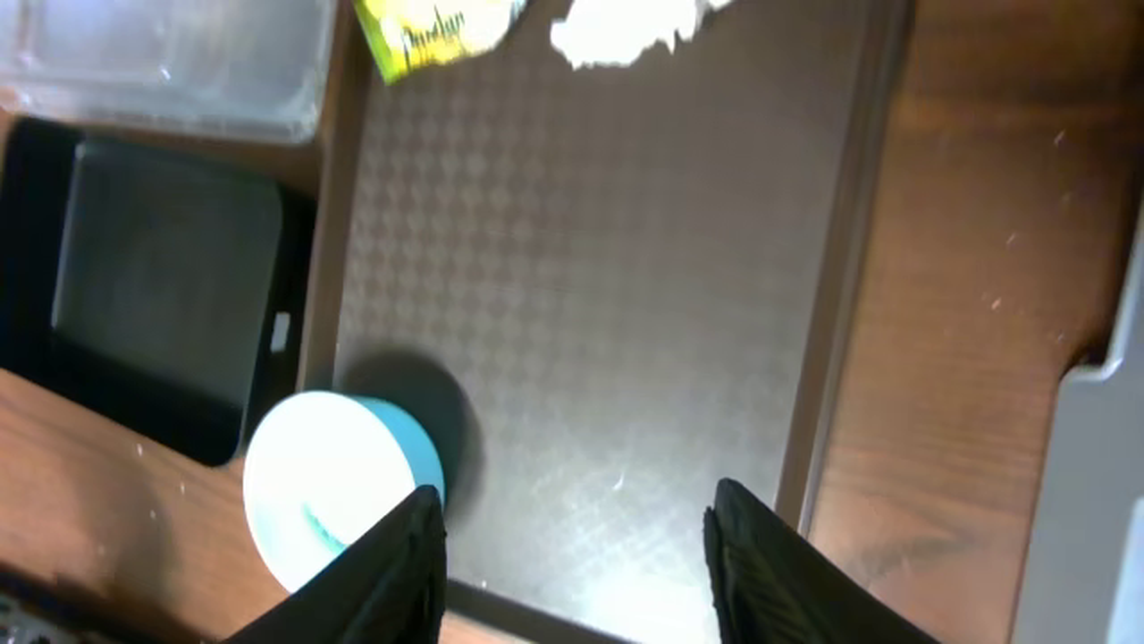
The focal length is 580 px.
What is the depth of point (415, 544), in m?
0.076
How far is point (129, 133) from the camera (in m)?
0.426
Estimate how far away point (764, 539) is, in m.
0.072
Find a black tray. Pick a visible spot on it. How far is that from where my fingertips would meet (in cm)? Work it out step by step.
Where the fingertips would meet: pixel (565, 532), depth ≈ 9.5 cm
Black tray: pixel (156, 240), depth ≈ 41.9 cm
Ahead = object depth - fingertip depth = 41.9 - 9.5 = 32.4 cm
Right of the fingertips ≈ -29.9 cm
Down from the fingertips ≈ -9.2 cm
Total distance = √(ahead² + right² + down²) = √(32.4² + (-29.9)² + (-9.2)²) = 45.0 cm
